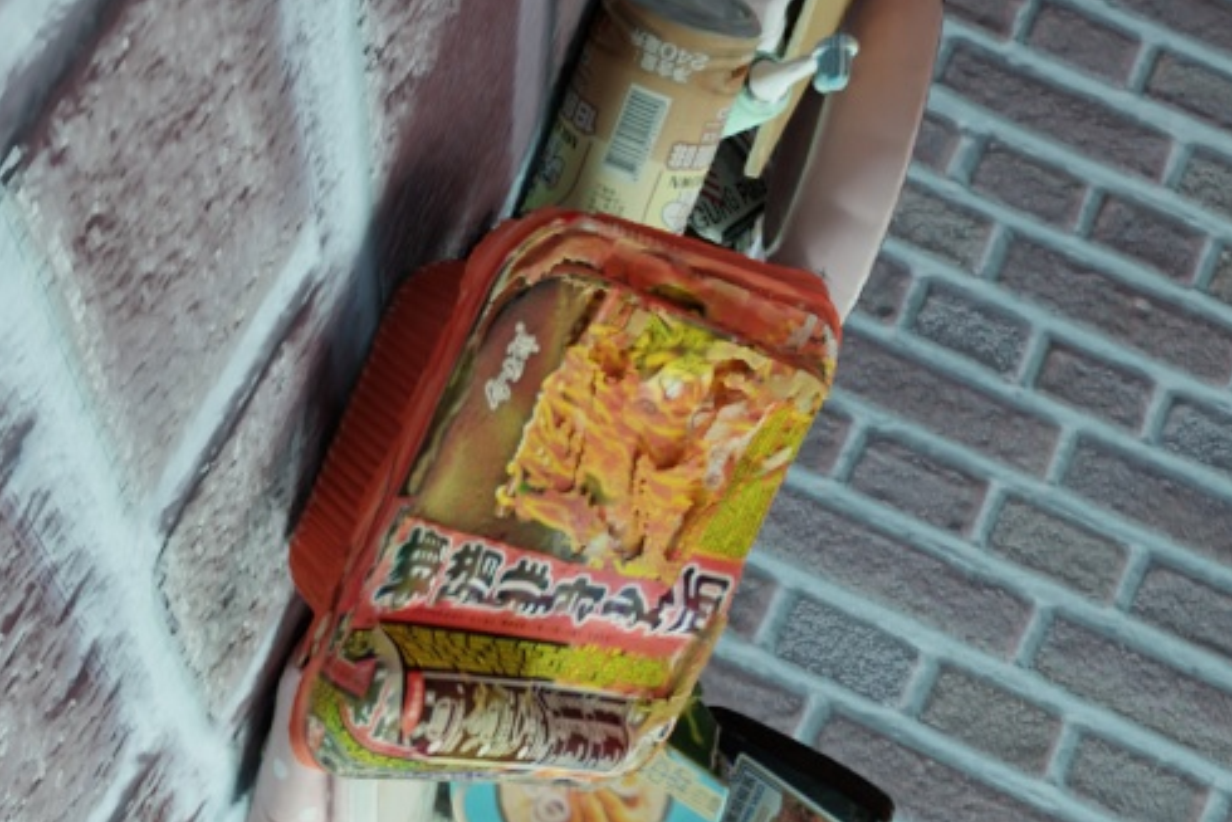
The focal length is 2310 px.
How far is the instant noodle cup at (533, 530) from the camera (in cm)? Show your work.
Opposite edges: (662, 232), (429, 781)
True size ≈ 18.8 cm
Size in pixels = √((662 − 429)² + (781 − 232)²) = 596 px
Depth = focal length × true size / size in pixels = 2310 × 18.8 / 596 = 72.9 cm
